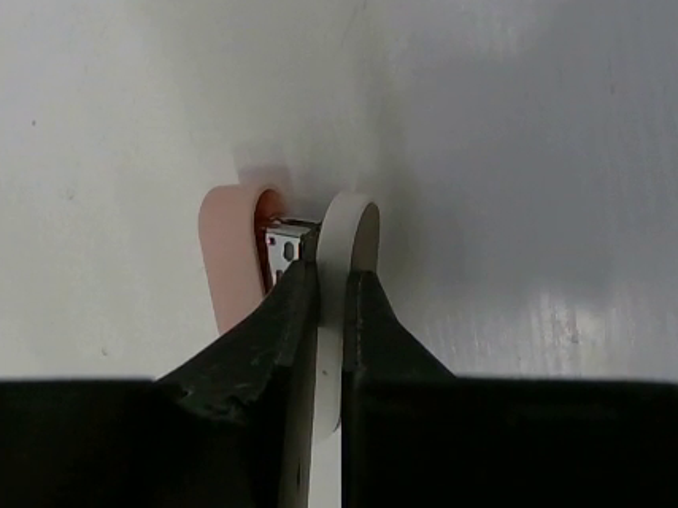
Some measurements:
Checking: how far is the pink-and-white eraser at 232,251 from the surface at 186,97? (Unit: millimetres) A rough figure will do. Leave out the unit.
=> 47
What's the camera depth reading for the pink-and-white eraser at 232,251? (Unit: millimetres) A rough figure will do. Leave out the unit.
=> 154
From the camera, how far is the surface at 199,103? (Unit: millimetres) A rough figure will do. Leave out the unit.
=> 167
In three-dimensional space, how far apart are the surface at 258,340 and the surface at 134,215? (Unit: millimetres) A rough figure will do. Leave out the unit.
=> 105
Guess how far the surface at 258,340 is from the lens. (Unit: millimetres) A rough figure will do. Leave out the unit.
=> 99
Where along the depth axis is the surface at 186,97, counting from the camera? (Unit: millimetres) A rough figure will do. Leave out the unit.
=> 168
Now determine: the surface at 134,215 or the surface at 383,97, which is farther from the camera?
=> surface at 134,215
